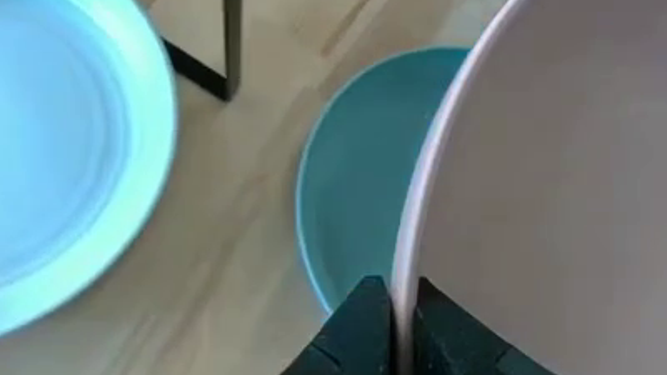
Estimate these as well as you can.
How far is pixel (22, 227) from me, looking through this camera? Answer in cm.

Approx. 24.0 cm.

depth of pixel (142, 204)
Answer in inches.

Approx. 9.2 in.

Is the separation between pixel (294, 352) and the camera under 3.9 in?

No.

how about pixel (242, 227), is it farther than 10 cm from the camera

Yes.

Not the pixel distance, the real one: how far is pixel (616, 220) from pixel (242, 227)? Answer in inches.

Approx. 6.7 in.

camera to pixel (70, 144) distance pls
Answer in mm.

Approx. 255 mm.

